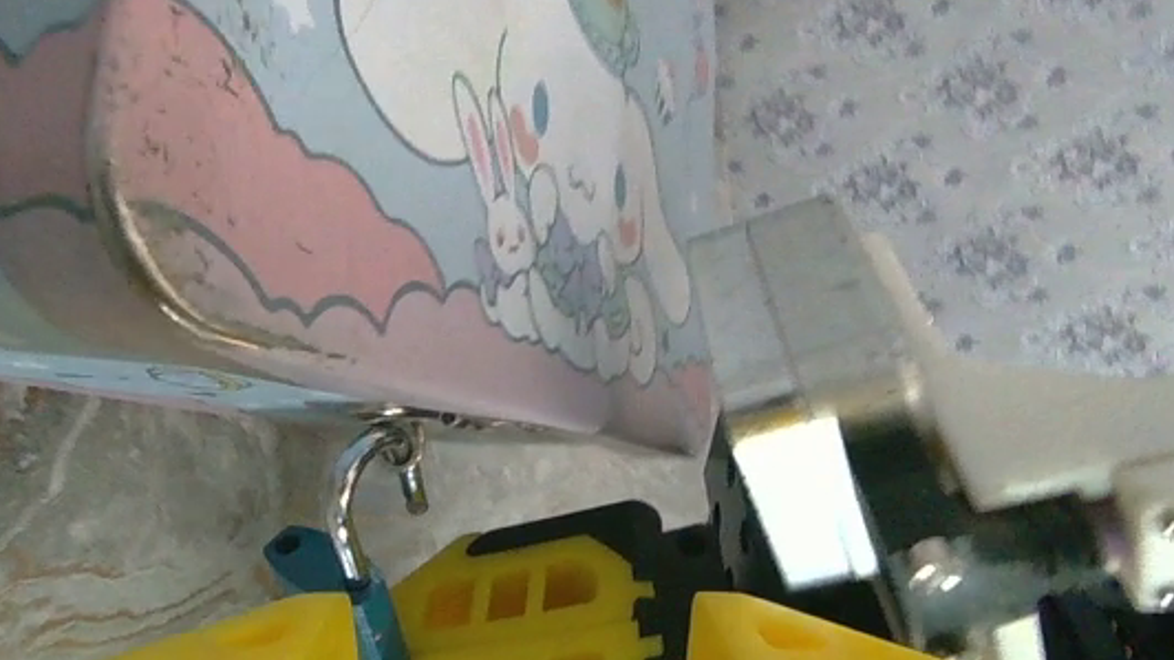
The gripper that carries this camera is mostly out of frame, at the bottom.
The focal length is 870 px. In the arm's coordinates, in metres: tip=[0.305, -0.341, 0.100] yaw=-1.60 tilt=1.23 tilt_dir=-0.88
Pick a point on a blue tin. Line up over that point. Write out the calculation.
Blue tin: pixel (232, 7)
Going straight down, the gripper lands at: (18, 605)
Gap right in the image ≈ -0.042 m, ignoring height (the point only appears right of the landing spot because of the viewpoint)
Gap up in the image ≈ 0.055 m
Image right, in the arm's axes = (cos(yaw), sin(yaw)) = (cos(-1.60), sin(-1.60)) = (-0.029, -1.000)
Image up, in the arm's axes = (-sin(yaw), cos(yaw)) = (1.000, -0.029)
Move = gap right * image right + gap up * image up = -0.042 * (-0.029, -1.000) + 0.055 * (1.000, -0.029) = (0.056, 0.040) m
New position = tip + move = (0.305, -0.341) + (0.056, 0.040) = (0.361, -0.301) m
Distance to move = sqrt(0.056^2 + 0.040^2) = 0.069 m
Lined up before moving (within 0.02 m)? 0.069 >= 0.02, so no
